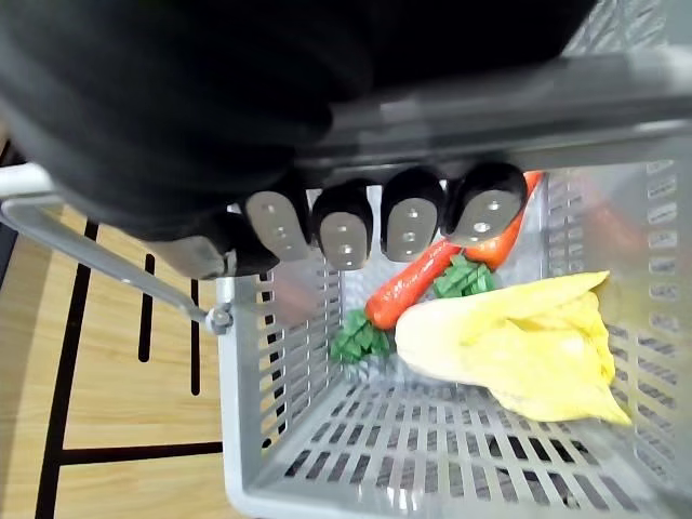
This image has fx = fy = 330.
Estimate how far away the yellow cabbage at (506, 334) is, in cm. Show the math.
Actual size ≈ 9.9 cm
Endpoints: (500, 290), (517, 413)
Size in pixels = sqrt((517 - 500)^2 + (413 - 290)^2) = 124 px
Depth = focal length * actual size / size in pixels = 330 * 9.9 / 124 = 26.3 cm
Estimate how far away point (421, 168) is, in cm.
7.4
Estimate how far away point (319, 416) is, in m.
0.277
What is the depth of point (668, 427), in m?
0.169
